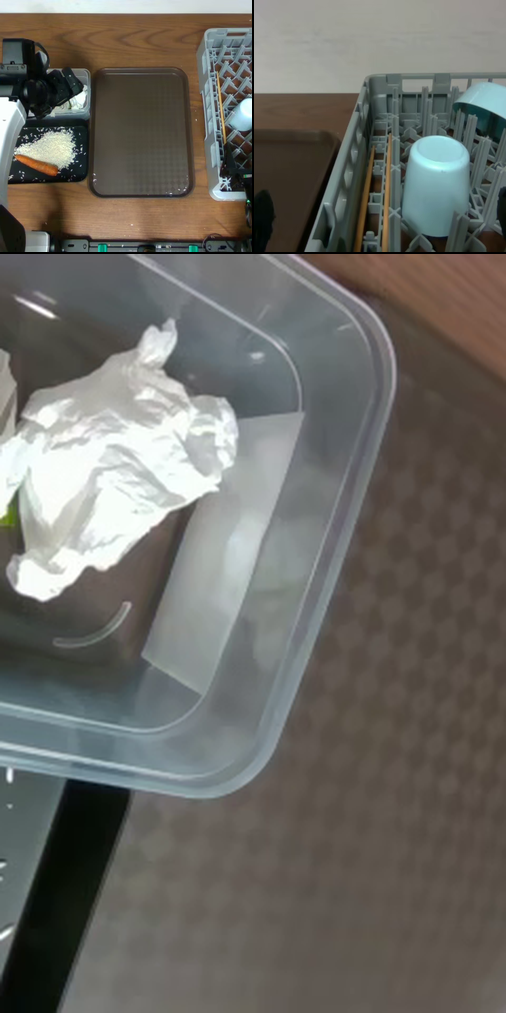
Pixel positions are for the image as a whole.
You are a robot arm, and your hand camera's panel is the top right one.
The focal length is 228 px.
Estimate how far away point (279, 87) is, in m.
0.644
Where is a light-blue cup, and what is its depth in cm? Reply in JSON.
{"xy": [436, 182], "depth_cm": 20.5}
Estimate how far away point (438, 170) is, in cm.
20.2
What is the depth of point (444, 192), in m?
0.207
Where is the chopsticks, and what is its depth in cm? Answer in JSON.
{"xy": [366, 196], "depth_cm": 28.8}
